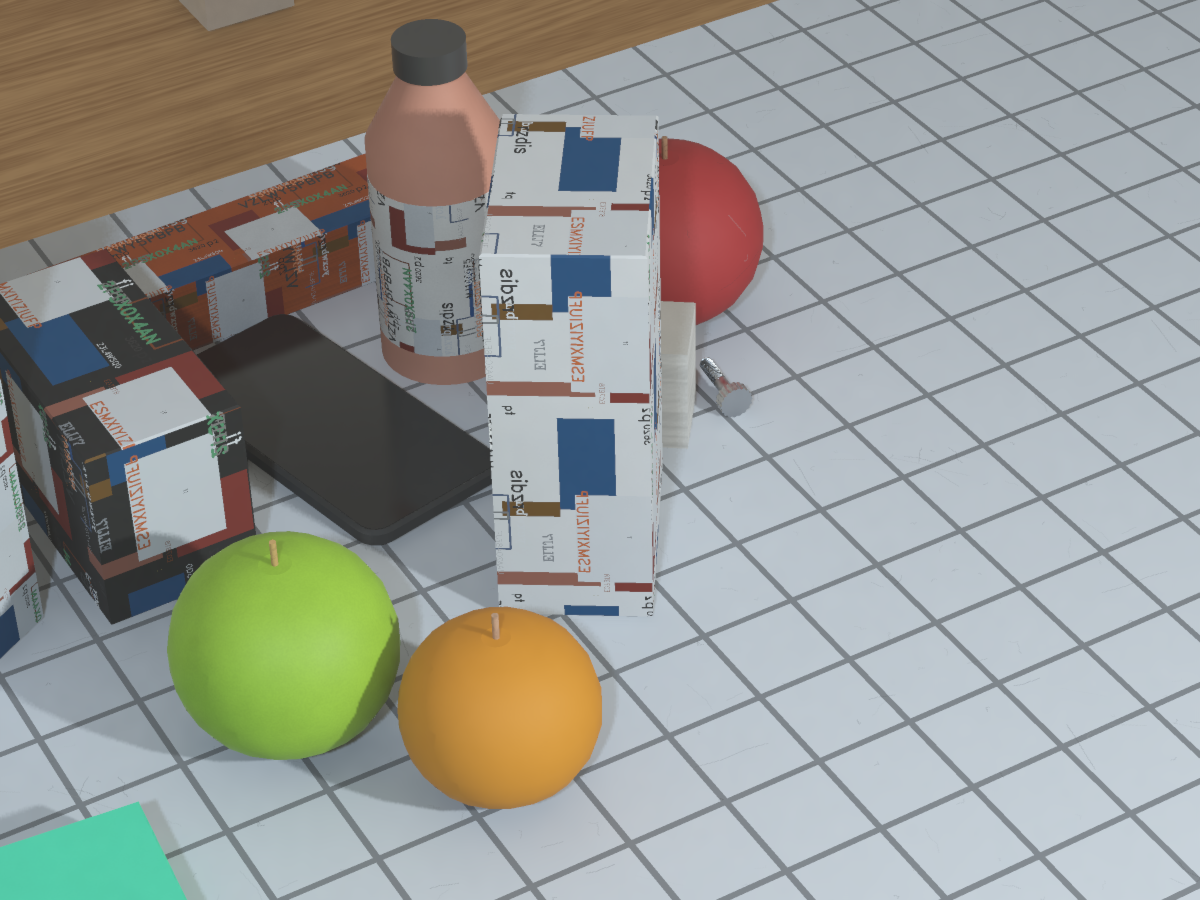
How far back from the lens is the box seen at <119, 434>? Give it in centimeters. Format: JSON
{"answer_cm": 111.9}
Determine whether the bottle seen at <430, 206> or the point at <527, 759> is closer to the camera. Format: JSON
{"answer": "point at <527, 759>"}
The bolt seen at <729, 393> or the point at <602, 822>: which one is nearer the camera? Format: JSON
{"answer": "point at <602, 822>"}
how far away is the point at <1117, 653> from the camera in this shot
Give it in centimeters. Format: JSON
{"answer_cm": 113.2}
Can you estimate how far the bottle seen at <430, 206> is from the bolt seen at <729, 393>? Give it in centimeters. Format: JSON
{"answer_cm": 14.5}
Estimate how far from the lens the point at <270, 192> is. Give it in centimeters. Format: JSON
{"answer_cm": 132.6}
